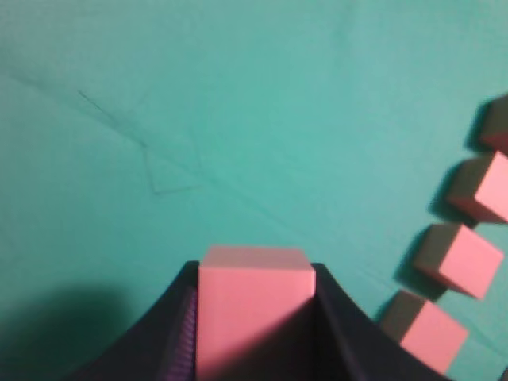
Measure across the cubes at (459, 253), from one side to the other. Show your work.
True size: about 3.8 cm
Edges: (443, 285), (472, 230)
Size in the image = sqrt((472 - 443)^2 + (285 - 230)^2) = 62 px
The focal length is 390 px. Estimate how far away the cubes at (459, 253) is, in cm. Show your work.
Distance from the camera = focal length * true size / size in the image = 390 * 3.8 / 62 = 23.9 cm
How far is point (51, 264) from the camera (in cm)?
21.7
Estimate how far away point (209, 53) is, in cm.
23.8
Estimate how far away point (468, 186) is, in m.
0.24
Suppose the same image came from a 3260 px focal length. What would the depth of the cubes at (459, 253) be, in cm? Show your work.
Distance from the camera = focal length * true size / size in the image = 3260 * 3.8 / 62 = 199.8 cm
